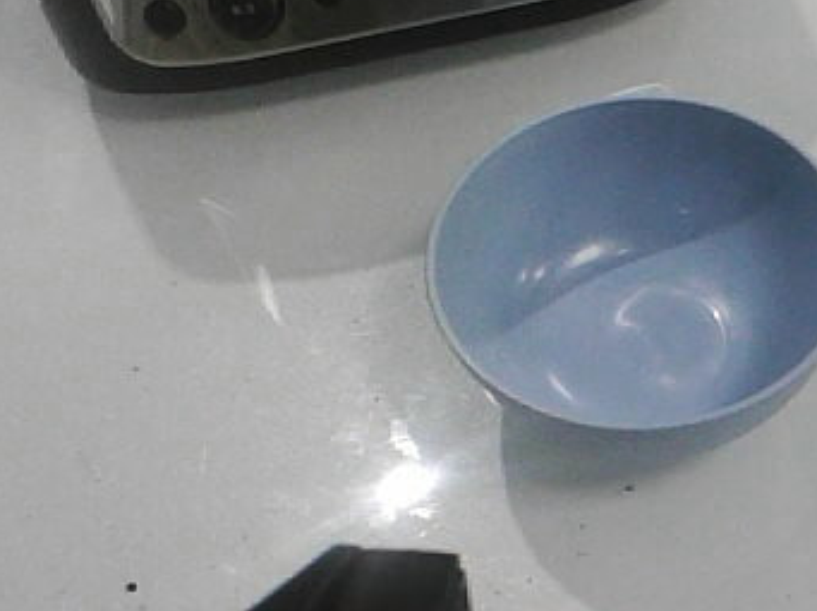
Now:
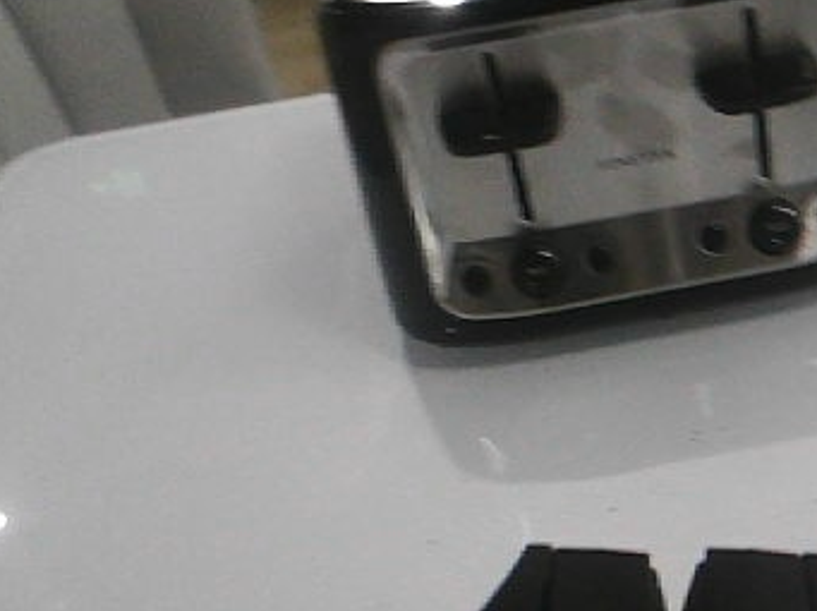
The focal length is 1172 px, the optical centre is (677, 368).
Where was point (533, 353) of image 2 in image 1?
[253, 98]
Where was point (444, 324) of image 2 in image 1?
[130, 69]
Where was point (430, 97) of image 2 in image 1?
out of view
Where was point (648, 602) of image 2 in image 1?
on the gripper
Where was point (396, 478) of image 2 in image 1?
[93, 274]
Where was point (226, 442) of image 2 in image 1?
out of view
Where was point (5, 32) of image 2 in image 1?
out of view
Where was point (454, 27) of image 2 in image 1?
out of view
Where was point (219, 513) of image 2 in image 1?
out of view
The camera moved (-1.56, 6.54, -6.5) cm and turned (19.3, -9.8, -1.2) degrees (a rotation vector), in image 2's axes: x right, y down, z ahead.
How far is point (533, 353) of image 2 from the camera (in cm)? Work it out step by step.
In image 1: (253, 98)
Lens distortion: small
With the camera's turn undone = (253, 98) rotated by (-19.3, 9.8, 1.2) degrees = (477, 496)
Disparity in y = 496 - 353 = 143 px
Pixels from centre = 496 - 368 = 128 px
Depth = (focal length * move down - pixels from centre * move ahead) / disparity = (1172 * 6.54 - 128 * (-6.5)) / 143 = (7664.88 - (-832)) / 143 = 8496.88 / 143 = 59.4 cm
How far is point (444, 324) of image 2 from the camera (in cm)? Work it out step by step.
In image 1: (130, 69)
Lens distortion: small
With the camera's turn undone = (130, 69) rotated by (-19.3, 9.8, 1.2) degrees = (372, 468)
Disparity in y = 468 - 324 = 144 px
Pixels from centre = 468 - 368 = 100 px
Depth = (focal length * move down - pixels from centre * move ahead) / disparity = (1172 * 6.54 - 100 * (-6.5)) / 144 = (7664.88 - (-650)) / 144 = 8314.88 / 144 = 57.7 cm
